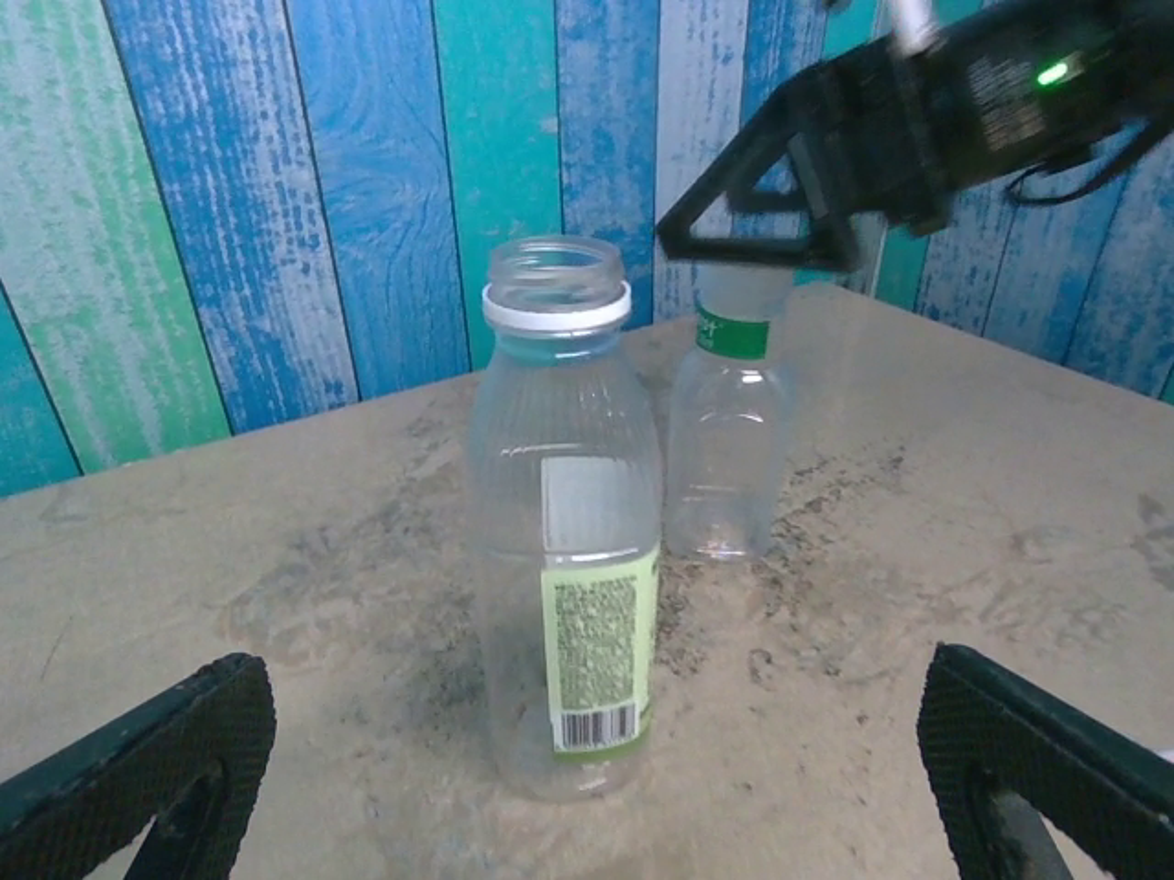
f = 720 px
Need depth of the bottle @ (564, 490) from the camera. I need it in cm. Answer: 19.6 cm
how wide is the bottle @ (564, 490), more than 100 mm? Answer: no
